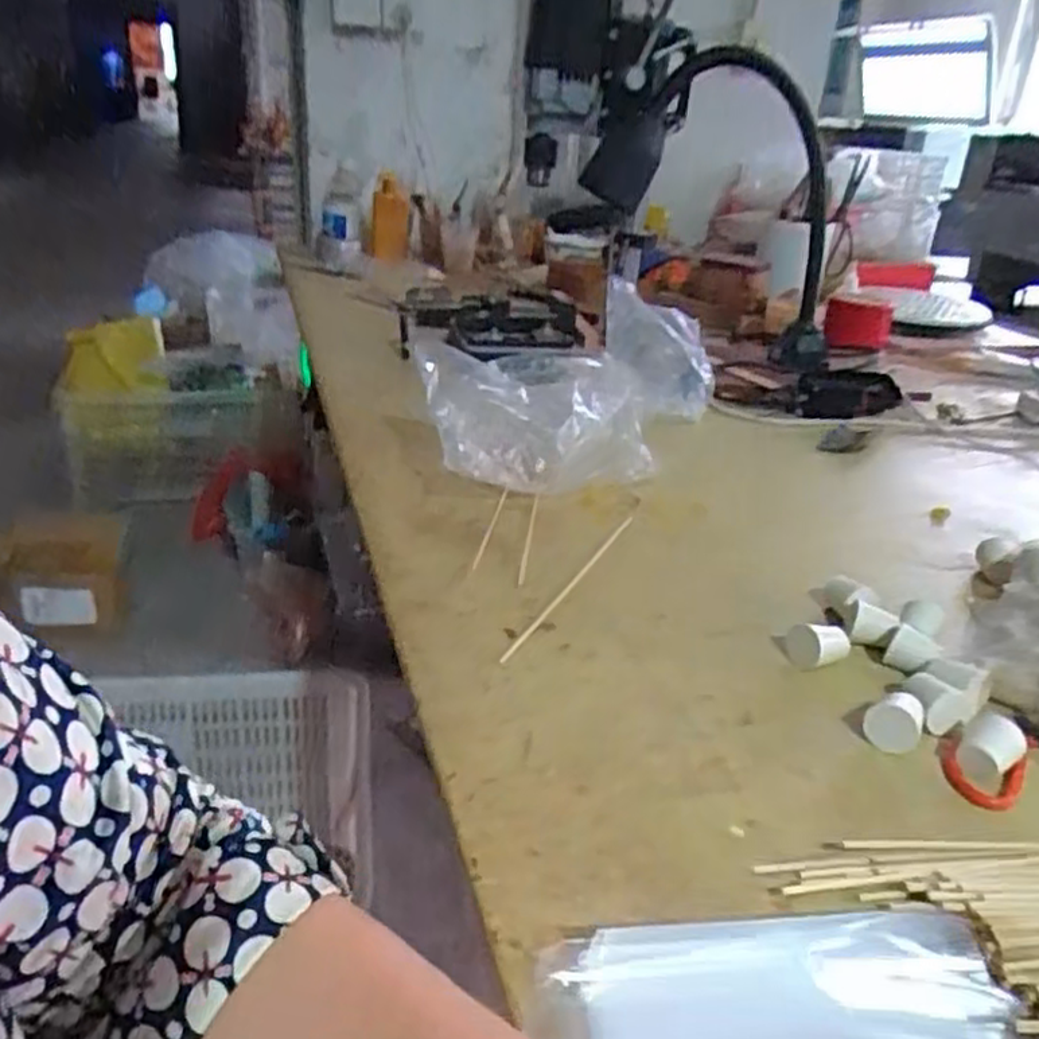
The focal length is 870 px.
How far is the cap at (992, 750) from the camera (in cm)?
47.8
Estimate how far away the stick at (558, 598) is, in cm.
65.1
